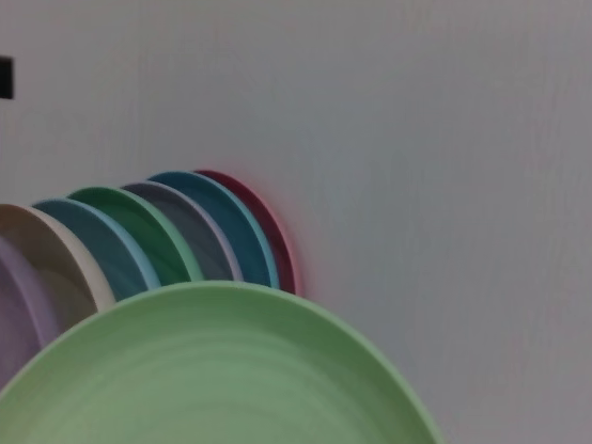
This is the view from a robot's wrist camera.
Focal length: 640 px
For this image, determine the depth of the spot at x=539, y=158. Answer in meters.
Maybe 0.428 m.
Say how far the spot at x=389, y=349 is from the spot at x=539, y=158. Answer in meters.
The distance is about 0.177 m.
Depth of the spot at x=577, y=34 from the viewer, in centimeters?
Approximately 41.2 cm.
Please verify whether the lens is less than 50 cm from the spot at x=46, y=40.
no
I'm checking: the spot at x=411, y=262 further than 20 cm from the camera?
yes
